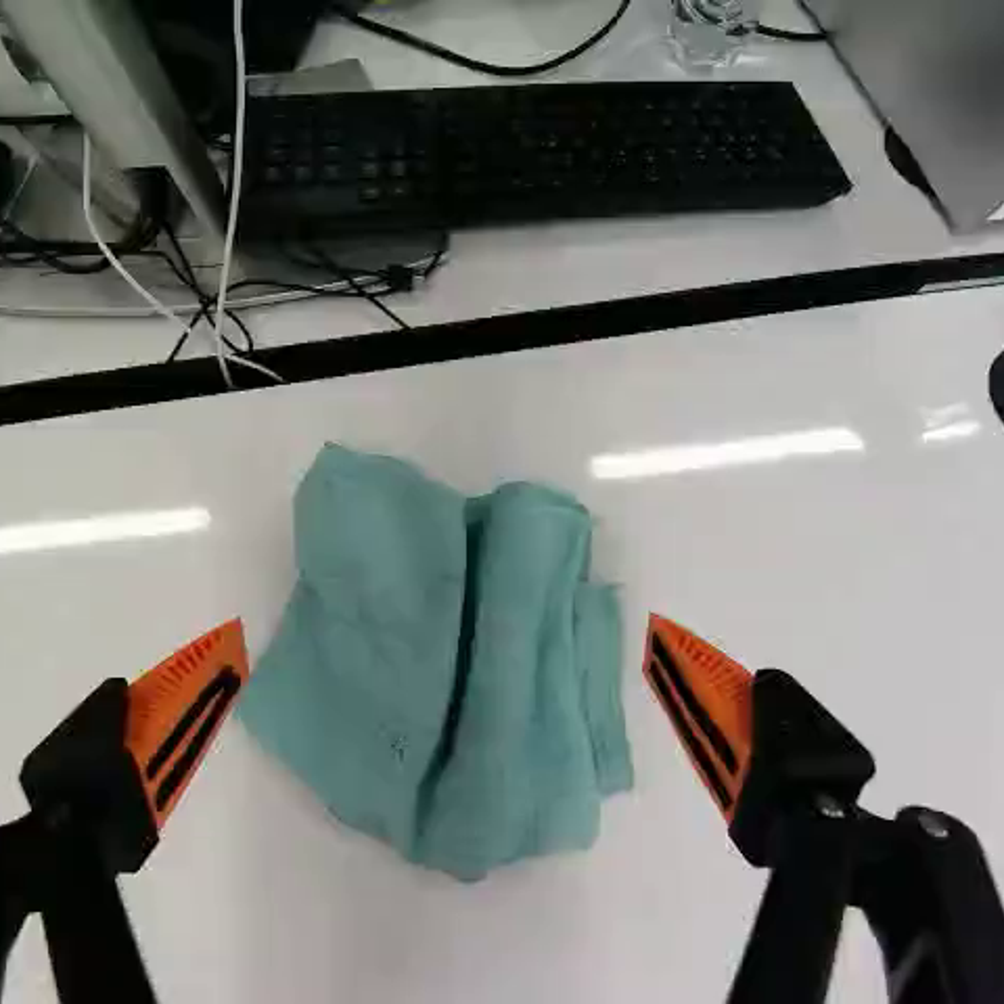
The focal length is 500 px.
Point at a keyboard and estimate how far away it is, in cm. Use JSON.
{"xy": [528, 149], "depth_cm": 35.2}
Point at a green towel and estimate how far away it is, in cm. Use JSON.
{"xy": [459, 662], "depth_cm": 27.2}
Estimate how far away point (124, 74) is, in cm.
22.8
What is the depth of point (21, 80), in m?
0.325
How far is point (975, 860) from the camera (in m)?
0.091
